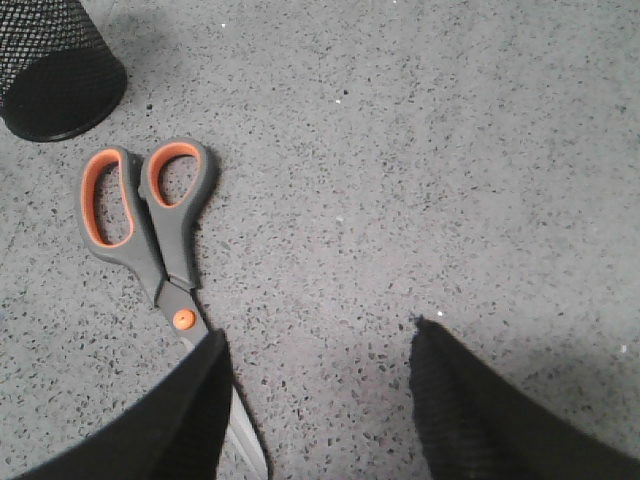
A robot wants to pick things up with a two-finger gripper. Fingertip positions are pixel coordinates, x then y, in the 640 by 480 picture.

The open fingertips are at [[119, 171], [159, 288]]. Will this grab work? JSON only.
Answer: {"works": false, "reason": "too_narrow"}

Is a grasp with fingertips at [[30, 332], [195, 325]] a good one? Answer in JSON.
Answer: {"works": false, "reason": "finger_hits_object"}

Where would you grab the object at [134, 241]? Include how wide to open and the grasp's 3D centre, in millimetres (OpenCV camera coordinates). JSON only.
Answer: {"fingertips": [[66, 232], [225, 202]], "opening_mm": 88, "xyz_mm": [-97, -7, 269]}

